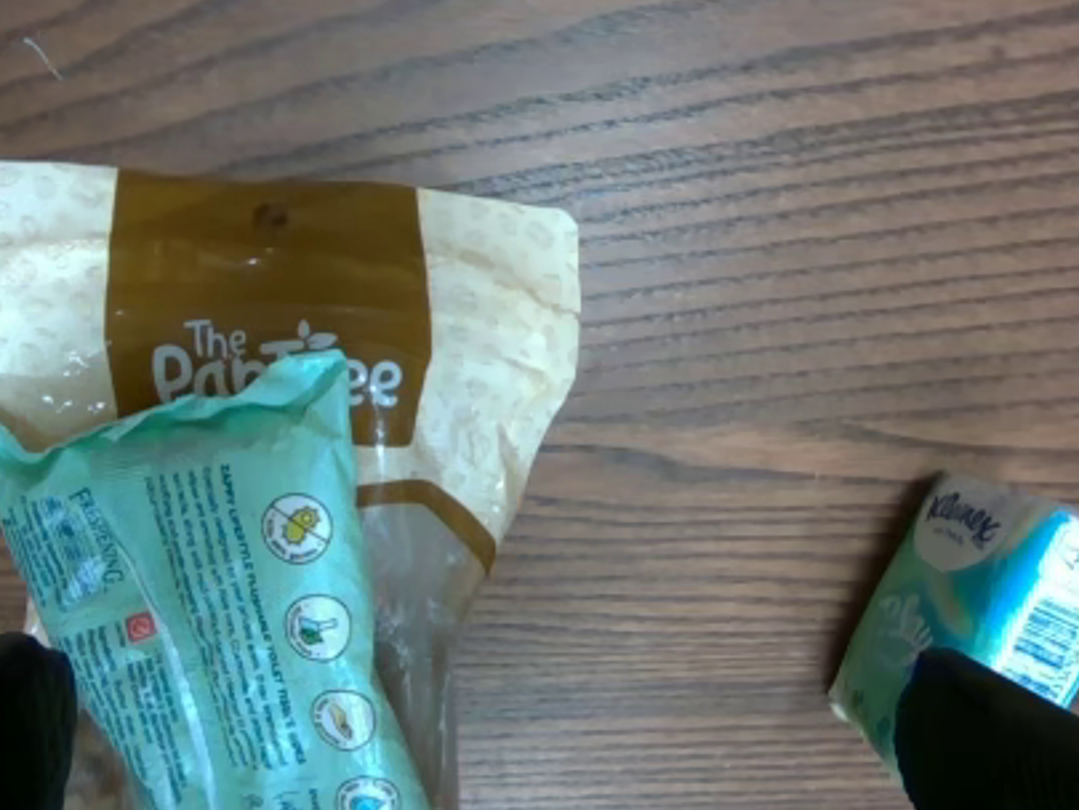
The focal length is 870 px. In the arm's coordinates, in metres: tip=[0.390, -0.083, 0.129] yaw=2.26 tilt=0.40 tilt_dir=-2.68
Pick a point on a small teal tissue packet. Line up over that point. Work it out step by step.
Small teal tissue packet: at (1011, 587)
Going straight down, the gripper lands at: (429, 497)
Error right in the image ≈ 0.130 m
Error up in the image ≈ -0.018 m
Image right, in the arm's axes = (cos(yaw), sin(yaw)) = (cos(2.26), sin(2.26)) = (-0.636, 0.772)
Image up, in the arm's axes = (-sin(yaw), cos(yaw)) = (-0.772, -0.636)
Move = error right · image right + error up · image up = 0.130 · (-0.636, 0.772) + (-0.018) · (-0.772, -0.636) = (-0.069, 0.112) m
Target = tip + move = (0.390, -0.083) + (-0.069, 0.112) = (0.321, 0.029) m
Length of the move = √((-0.069)² + 0.112²) = 0.132 m
Lined up to begin with (within 0.02 m)? 0.132 ≥ 0.02, so no
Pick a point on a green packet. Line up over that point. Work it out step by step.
Green packet: at (182, 528)
Going straight down, the gripper lands at: (429, 497)
Error right in the image ≈ -0.047 m
Error up in the image ≈ 0.003 m
Image right, in the arm's axes = (cos(yaw), sin(yaw)) = (cos(2.26), sin(2.26)) = (-0.636, 0.772)
Image up, in the arm's axes = (-sin(yaw), cos(yaw)) = (-0.772, -0.636)
Move = error right · image right + error up · image up = -0.047 · (-0.636, 0.772) + 0.003 · (-0.772, -0.636) = (0.028, -0.038) m
Target = tip + move = (0.390, -0.083) + (0.028, -0.038) = (0.418, -0.121) m
Length of the move = √(0.028² + (-0.038)²) = 0.047 m
Lined up to begin with (within 0.02 m)? 0.047 ≥ 0.02, so no
